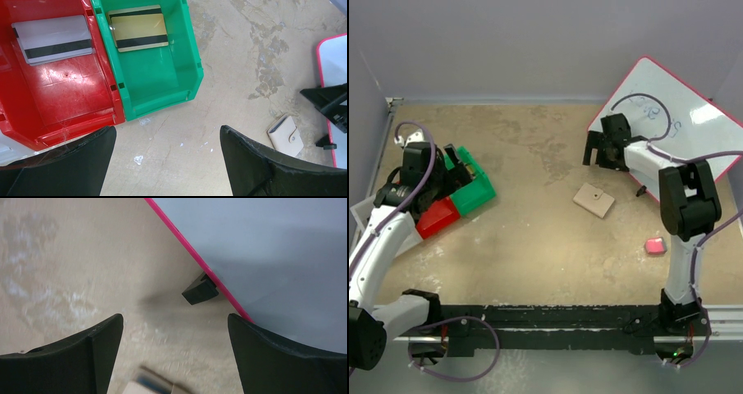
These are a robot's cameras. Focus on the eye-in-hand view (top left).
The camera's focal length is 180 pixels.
Is the pointing axis of your fingers within 4 cm of the green bin at (164,81)? True or false? -> false
How far is the fingertip position from the red bin at (66,90)? No need to be exact. -> 20 cm
What's the remaining forward stroke to the green bin at (164,81)? No need to be exact. -> 16 cm
